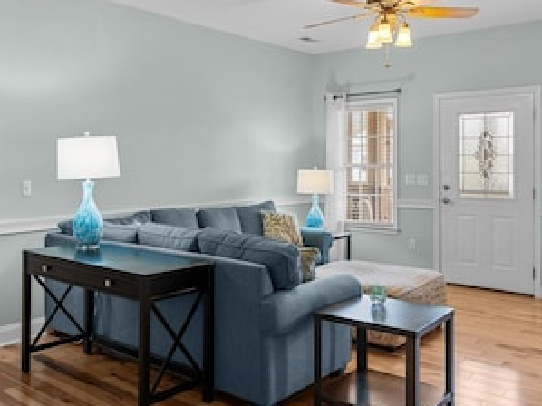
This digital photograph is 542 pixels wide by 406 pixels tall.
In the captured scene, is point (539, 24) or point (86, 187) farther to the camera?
point (539, 24)

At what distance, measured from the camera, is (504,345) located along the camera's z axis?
15.2 ft

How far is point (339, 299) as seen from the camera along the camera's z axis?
3504mm

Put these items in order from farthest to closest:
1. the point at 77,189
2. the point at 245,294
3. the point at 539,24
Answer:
the point at 539,24, the point at 77,189, the point at 245,294

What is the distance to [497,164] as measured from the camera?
21.1 feet

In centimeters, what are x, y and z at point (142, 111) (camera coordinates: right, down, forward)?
(-119, -85, 532)

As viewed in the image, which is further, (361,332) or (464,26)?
(464,26)

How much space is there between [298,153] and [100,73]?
125 inches

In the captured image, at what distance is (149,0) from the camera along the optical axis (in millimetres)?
4974

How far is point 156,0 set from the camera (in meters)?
4.98

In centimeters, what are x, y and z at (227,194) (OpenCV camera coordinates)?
(-49, -10, 640)

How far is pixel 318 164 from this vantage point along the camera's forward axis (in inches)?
301

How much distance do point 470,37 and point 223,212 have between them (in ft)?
10.7

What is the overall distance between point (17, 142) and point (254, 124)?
3.05 m

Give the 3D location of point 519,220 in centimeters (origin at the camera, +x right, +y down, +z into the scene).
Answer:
(247, 15, 631)

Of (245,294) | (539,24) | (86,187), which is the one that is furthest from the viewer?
(539,24)

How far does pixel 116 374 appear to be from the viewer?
146 inches

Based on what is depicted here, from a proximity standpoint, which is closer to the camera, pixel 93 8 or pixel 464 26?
pixel 93 8

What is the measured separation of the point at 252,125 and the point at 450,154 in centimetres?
217

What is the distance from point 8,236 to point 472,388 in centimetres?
326

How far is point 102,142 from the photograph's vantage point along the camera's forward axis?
3.73 metres

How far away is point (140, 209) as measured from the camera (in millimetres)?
5334

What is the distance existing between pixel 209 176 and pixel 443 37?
301cm
